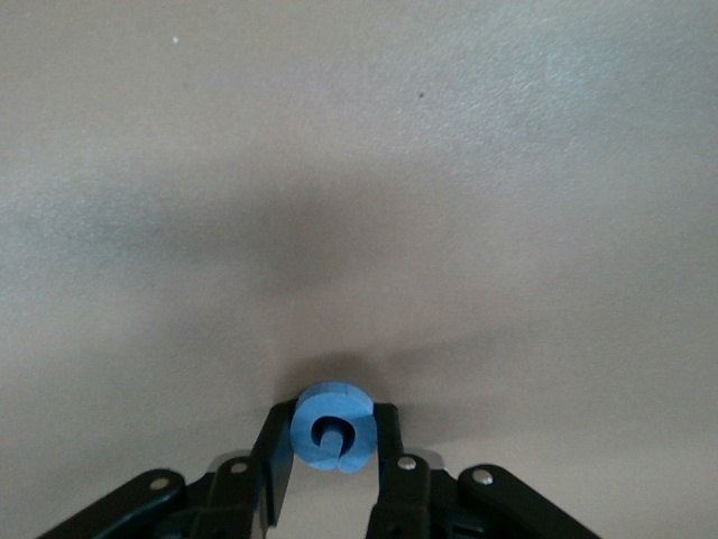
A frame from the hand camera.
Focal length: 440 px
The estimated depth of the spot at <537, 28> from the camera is 127 millimetres.
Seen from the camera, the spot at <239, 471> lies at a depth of 113 millimetres.
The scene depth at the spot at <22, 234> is 140 millimetres.
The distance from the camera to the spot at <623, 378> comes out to 153 millimetres.
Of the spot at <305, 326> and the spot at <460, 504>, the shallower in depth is the spot at <460, 504>.
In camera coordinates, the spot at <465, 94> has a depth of 131 millimetres.
